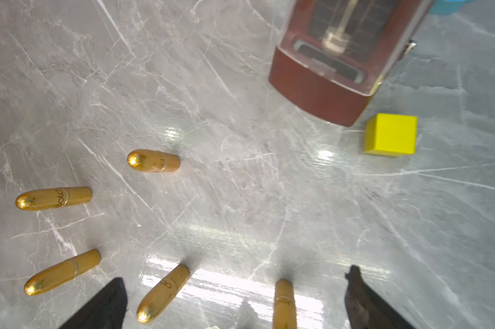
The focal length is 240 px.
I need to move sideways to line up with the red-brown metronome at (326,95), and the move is 71 mm to the right.
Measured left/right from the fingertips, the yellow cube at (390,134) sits 124 mm to the right.
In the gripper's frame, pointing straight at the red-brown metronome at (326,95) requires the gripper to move up.
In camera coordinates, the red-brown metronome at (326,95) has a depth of 190 mm.
